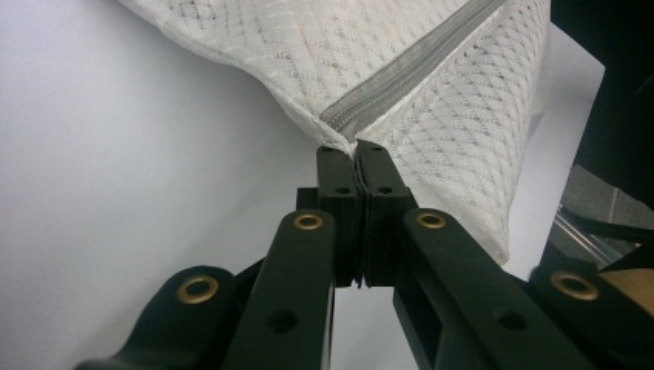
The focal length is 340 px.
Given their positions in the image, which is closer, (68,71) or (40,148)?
(40,148)

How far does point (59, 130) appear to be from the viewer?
157 mm

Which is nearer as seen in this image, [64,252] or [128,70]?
[64,252]

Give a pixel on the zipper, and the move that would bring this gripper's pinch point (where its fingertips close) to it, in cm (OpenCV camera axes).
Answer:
(401,79), offset (3.4, -5.0, 6.5)

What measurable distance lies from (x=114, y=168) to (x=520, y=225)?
0.24 meters

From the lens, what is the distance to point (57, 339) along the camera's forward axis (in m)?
0.12

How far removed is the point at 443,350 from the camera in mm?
60

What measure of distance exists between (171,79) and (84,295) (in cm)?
12.0

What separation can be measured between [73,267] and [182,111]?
91mm

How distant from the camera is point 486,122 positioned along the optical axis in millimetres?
167

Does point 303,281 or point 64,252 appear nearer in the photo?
point 303,281

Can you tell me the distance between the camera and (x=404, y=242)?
0.253 feet

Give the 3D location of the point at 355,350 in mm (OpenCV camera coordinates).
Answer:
(13, 75, 150)

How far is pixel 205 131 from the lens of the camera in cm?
18.1

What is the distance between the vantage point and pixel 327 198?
0.285ft

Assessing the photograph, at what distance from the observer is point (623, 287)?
26.6cm

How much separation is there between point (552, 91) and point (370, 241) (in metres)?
0.32

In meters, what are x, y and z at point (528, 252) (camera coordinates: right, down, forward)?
(0.126, 0.042, 0.209)
